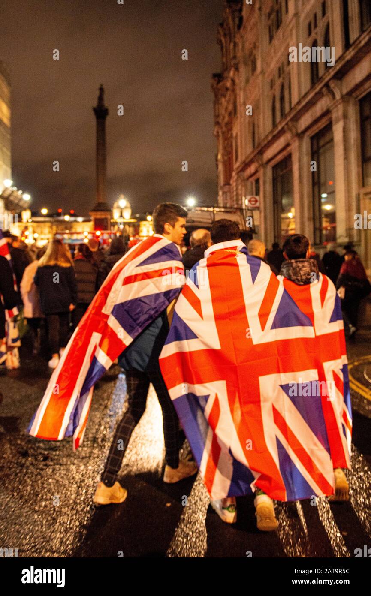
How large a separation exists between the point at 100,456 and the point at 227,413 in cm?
182

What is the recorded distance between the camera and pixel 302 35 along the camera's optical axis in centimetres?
2219

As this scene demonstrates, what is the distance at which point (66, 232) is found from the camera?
31.3m

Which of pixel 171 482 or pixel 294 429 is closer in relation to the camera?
pixel 294 429

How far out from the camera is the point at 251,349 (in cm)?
319

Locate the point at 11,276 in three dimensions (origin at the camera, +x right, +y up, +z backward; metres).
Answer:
(-2.04, 0.25, -5.31)

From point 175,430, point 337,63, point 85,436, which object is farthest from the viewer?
point 337,63

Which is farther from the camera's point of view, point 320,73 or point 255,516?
point 320,73

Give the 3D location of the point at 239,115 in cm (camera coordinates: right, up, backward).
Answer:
(425, 1425, -3525)

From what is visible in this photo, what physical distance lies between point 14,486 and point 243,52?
37085mm

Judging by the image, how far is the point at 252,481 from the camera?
3.08 meters

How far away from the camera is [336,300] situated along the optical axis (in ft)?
12.5

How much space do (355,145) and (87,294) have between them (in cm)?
1322

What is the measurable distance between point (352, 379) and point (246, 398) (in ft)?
14.1

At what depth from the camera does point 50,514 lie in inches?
132

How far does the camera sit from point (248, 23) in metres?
31.8

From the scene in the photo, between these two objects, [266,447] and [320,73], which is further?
[320,73]

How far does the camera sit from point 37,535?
121 inches

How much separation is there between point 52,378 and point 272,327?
1.74 m

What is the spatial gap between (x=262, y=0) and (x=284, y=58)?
18.9 feet

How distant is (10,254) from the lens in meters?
8.75

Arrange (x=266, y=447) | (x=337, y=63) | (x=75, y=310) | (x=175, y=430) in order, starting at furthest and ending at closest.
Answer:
1. (x=337, y=63)
2. (x=75, y=310)
3. (x=175, y=430)
4. (x=266, y=447)

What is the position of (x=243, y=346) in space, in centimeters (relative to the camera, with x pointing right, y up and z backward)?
(41, -34, -318)
